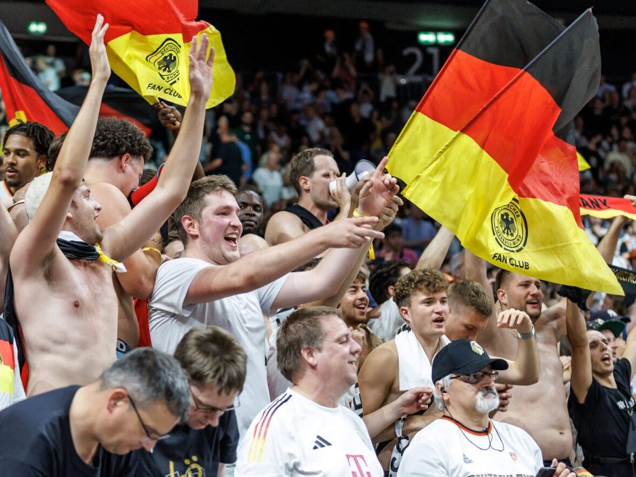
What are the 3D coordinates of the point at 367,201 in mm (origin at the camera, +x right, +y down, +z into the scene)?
(223, -165, 4978)

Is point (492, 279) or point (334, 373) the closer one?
point (334, 373)

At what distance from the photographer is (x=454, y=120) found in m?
6.07

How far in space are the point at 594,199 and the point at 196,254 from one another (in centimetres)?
354

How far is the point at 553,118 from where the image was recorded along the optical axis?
6.13 m

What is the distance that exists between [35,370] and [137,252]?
3.27 feet

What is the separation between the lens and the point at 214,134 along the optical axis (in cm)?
1584

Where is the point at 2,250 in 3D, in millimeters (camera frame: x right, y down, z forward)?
(-1420, 56, 4899)

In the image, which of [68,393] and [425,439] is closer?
[68,393]

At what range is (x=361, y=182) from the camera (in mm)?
5012

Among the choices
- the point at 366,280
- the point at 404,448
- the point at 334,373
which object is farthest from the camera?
the point at 366,280

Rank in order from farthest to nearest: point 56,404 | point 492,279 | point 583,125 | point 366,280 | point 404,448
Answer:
1. point 583,125
2. point 492,279
3. point 366,280
4. point 404,448
5. point 56,404

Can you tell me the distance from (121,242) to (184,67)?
6.90 ft

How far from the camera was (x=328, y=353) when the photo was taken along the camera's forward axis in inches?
185

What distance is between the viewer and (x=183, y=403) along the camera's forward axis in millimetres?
3202

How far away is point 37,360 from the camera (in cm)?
429

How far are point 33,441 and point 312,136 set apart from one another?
15.8 meters

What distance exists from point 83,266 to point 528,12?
3408mm

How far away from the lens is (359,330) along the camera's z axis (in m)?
6.59

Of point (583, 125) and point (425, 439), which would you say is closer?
point (425, 439)

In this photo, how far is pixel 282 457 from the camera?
4.47m

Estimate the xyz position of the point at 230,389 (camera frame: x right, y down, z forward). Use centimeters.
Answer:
(-29, 51, 370)

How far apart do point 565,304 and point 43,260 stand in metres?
4.45
